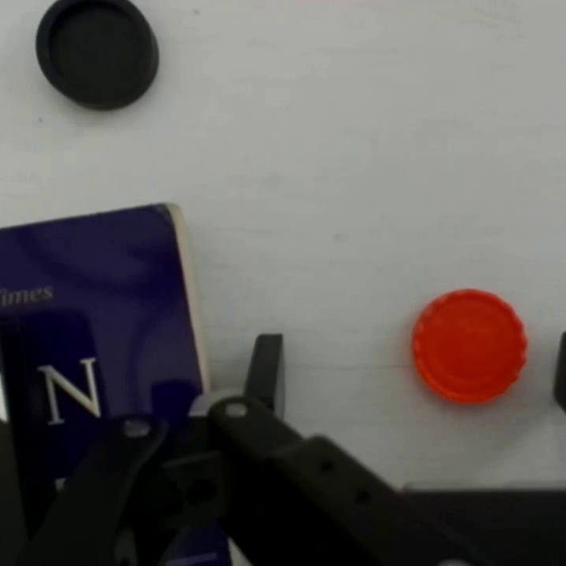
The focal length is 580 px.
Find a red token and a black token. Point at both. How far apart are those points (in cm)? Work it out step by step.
Red token: pixel (470, 343), depth ≈ 16.1 cm
Black token: pixel (97, 44), depth ≈ 15.9 cm
Difference in the image plane ≈ 13.3 cm
Depth difference = 16.1 - 15.9 = 0.2 cm
Total distance = sqrt(difference in the image plane^2 + depth difference^2) = sqrt(13.3^2 + 0.2^2) = 13.3 cm
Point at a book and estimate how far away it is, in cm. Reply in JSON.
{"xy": [82, 277], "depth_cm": 13.3}
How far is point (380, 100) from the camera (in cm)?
16.5
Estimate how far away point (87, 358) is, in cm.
13.3
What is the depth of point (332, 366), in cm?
16.4
